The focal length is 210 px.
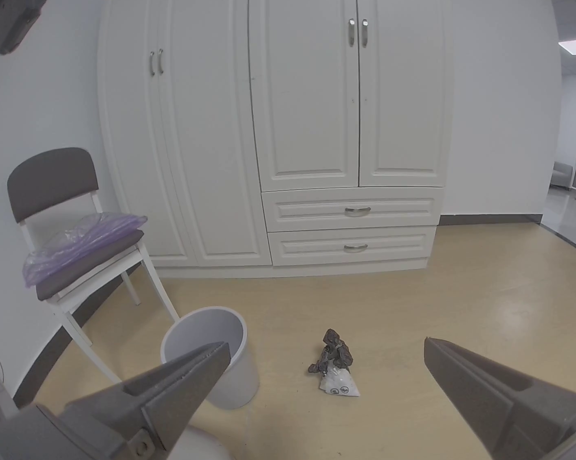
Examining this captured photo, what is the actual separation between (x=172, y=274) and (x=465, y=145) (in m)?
2.068

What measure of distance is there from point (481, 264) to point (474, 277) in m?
0.174

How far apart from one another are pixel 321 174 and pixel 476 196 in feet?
4.510

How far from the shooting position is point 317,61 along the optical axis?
0.641 m

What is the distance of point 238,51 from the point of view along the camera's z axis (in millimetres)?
652

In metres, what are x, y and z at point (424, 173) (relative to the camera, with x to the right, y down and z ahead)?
(0.559, -0.244, 0.755)

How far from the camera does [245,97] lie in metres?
0.726

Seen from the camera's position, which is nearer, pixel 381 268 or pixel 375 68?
pixel 375 68

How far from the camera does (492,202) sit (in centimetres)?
122.4

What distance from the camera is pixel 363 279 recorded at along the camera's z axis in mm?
966

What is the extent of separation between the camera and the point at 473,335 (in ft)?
1.783

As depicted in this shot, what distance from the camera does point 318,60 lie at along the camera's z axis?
0.640m

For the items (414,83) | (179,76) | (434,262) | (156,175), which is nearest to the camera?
(414,83)

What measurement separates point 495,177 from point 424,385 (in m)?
1.641

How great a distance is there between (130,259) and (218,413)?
542mm

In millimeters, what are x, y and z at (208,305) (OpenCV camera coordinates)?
(-374, 340, 931)

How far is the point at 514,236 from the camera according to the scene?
107.3 centimetres

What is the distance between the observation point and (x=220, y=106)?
2.455ft

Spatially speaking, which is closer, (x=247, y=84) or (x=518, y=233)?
(x=247, y=84)

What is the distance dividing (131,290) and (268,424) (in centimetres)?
91.1

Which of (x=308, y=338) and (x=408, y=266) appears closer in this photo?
(x=308, y=338)

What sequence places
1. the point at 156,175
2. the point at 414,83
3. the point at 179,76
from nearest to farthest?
the point at 414,83
the point at 179,76
the point at 156,175

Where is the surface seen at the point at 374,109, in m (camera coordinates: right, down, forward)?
(0.307, -0.455, 0.687)
